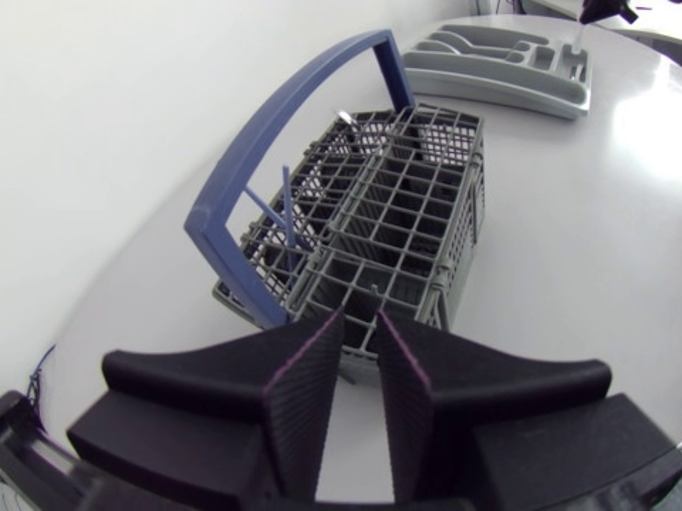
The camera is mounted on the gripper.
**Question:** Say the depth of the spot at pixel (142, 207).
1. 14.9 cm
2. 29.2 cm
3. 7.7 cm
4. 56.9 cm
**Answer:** 4.

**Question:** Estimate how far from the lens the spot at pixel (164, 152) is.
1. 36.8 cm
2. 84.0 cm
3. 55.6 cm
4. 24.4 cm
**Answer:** 3.

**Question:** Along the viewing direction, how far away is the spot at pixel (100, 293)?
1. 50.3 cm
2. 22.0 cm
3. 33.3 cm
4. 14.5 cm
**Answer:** 1.

